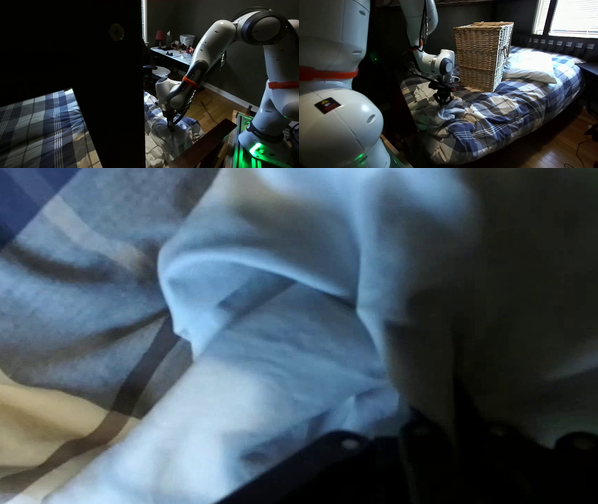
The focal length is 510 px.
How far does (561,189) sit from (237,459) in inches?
5.14

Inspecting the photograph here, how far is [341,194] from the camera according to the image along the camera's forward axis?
0.150 m

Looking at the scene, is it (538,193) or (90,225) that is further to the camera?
(90,225)

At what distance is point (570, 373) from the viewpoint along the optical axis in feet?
0.505

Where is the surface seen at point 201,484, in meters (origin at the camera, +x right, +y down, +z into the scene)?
(-0.032, 0.049, 0.167)

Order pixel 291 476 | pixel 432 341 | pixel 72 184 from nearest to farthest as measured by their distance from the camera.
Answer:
pixel 291 476, pixel 432 341, pixel 72 184

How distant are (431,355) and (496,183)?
0.054m

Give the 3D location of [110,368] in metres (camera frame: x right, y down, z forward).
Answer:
(-0.080, 0.014, 0.223)

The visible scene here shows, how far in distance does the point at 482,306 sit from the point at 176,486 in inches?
4.51

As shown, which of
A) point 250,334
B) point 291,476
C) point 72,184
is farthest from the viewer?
point 72,184

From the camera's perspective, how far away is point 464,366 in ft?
0.502

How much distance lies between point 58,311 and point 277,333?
105mm

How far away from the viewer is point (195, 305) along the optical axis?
0.581ft

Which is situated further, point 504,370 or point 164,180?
point 164,180

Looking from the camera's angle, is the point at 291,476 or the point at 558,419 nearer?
the point at 291,476

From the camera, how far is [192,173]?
193 millimetres

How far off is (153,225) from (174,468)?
0.091m

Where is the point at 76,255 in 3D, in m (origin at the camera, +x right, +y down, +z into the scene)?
(-0.084, -0.031, 0.202)

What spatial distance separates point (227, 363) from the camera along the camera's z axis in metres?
0.162

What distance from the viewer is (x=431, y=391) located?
134mm

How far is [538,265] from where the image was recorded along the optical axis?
154mm

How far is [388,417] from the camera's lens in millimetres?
149
